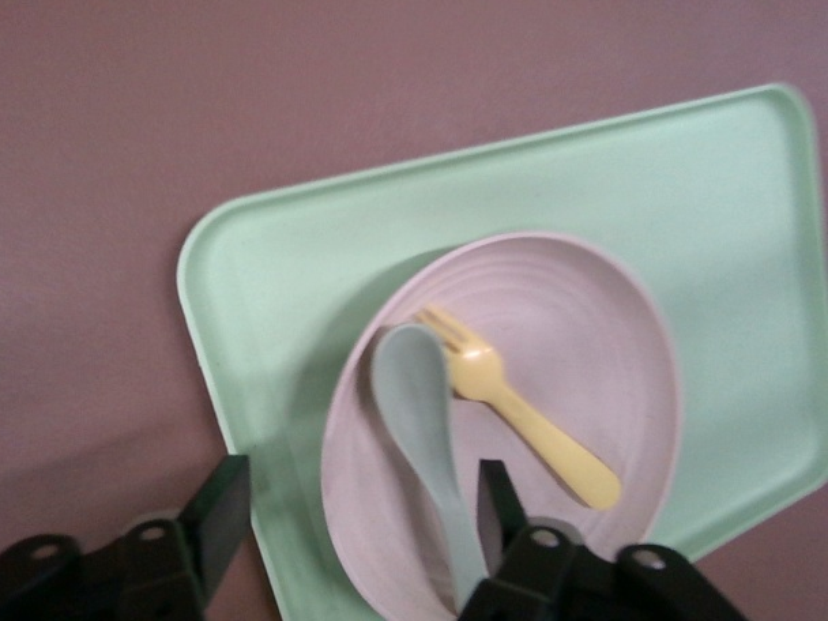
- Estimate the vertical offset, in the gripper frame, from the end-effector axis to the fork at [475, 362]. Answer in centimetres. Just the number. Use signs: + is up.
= 2.5
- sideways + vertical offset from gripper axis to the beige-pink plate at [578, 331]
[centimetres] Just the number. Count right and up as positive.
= 10.5, 3.6
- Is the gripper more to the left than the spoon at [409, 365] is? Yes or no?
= Yes.
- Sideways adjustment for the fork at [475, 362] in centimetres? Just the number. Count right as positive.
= 4.8
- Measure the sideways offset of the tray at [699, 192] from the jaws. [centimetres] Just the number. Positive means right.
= 18.9
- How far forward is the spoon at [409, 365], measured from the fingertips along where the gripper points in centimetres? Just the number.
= 7.0
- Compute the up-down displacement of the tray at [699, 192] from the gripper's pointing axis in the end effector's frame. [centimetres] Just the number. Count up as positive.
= 11.3
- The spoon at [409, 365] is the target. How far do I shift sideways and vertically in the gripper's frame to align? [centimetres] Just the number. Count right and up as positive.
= 1.6, 2.7
